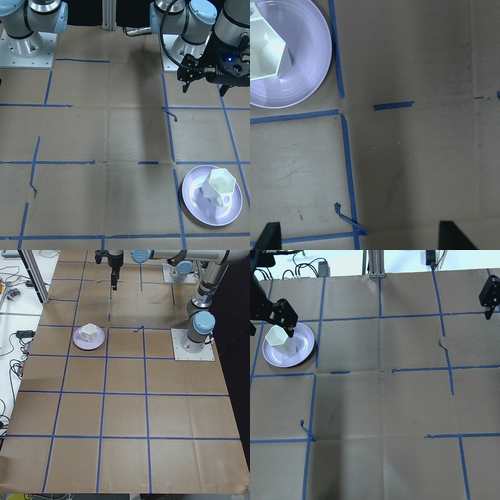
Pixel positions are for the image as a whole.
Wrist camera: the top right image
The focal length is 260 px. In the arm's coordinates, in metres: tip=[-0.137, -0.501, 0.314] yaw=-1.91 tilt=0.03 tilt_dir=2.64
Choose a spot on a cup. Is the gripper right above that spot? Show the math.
Cup: at (255, 49)
Where the gripper would land: (348, 139)
Offset right in the picture ≈ -0.157 m
Offset up in the picture ≈ 0.157 m
Picture right, in the arm's axes = (cos(yaw), sin(yaw)) = (cos(-1.91), sin(-1.91)) = (-0.333, -0.943)
Picture up, in the arm's axes = (-sin(yaw), cos(yaw)) = (0.943, -0.333)
Move = offset right × picture right + offset up × picture up = -0.157 × (-0.333, -0.943) + 0.157 × (0.943, -0.333) = (0.200, 0.096) m
Target = tip + move = (-0.137, -0.501) + (0.200, 0.096) = (0.063, -0.405) m
Distance to move = √(0.200² + 0.096²) = 0.222 m
Lined up (within 0.02 m)? 0.222 ≥ 0.02, so no
